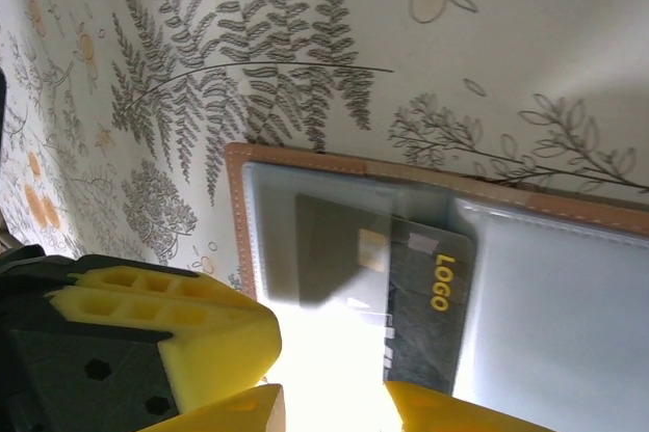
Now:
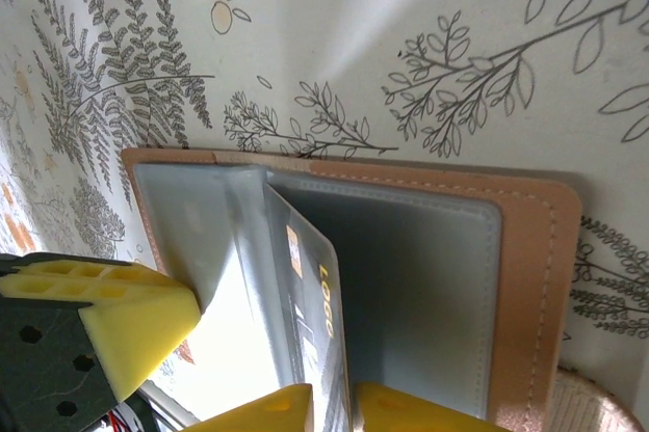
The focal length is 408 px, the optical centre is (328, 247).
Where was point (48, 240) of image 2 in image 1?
[80, 219]
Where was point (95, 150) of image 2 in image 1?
[176, 133]
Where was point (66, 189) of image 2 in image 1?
[120, 170]
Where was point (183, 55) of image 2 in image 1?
[349, 41]
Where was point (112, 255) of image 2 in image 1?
[170, 249]
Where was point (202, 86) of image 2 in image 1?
[368, 81]
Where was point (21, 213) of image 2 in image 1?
[48, 187]
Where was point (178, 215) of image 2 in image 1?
[298, 223]
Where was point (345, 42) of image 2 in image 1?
[635, 53]
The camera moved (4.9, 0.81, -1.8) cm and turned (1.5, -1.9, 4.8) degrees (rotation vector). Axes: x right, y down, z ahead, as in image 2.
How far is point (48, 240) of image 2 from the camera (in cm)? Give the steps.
Same point in image 1: (80, 219)
Lens distortion: small
Corrected for the turn = (80, 219) rotated by (-1.5, 1.9, -4.8) degrees = (97, 250)
Parallax in x = 97 - 48 = 49 px
Pixels from centre = 97 - 328 = -231 px
Depth = (focal length * move right - pixels from centre * move ahead) / parallax = (408 * 4.9 - (-231) * (-1.8)) / 49 = (1999.2 - 415.8) / 49 = 1583.4 / 49 = 32.3 cm
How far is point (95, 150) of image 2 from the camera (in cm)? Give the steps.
Same point in image 1: (176, 133)
Lens distortion: small
Corrected for the turn = (176, 133) rotated by (-1.5, 1.9, -4.8) degrees = (184, 158)
Parallax in x = 184 - 95 = 89 px
Pixels from centre = 184 - 328 = -144 px
Depth = (focal length * move right - pixels from centre * move ahead) / parallax = (408 * 4.9 - (-144) * (-1.8)) / 89 = (1999.2 - 259.2) / 89 = 1740 / 89 = 19.6 cm
